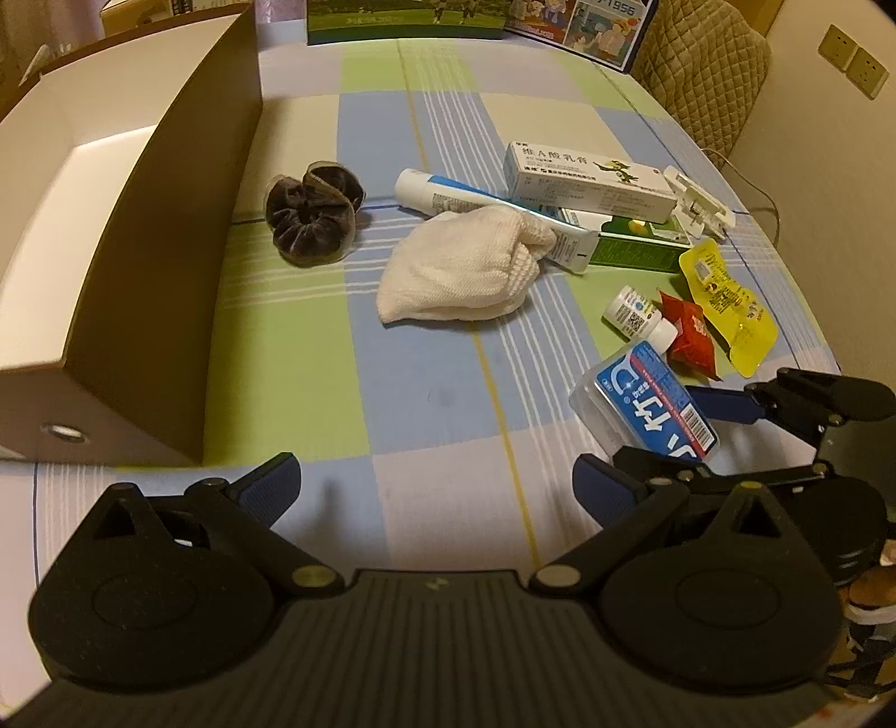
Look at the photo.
[request] To move the yellow packet seen at [732, 309] away from the middle of the image, do I slide it left or right?
1: left
2: right
[reply] 2
[request] A pointer held at the yellow packet seen at [732, 309] should indicate the dark scrunchie. Which way in the image does it aim horizontally, right or left?
1: left
2: right
[reply] 1
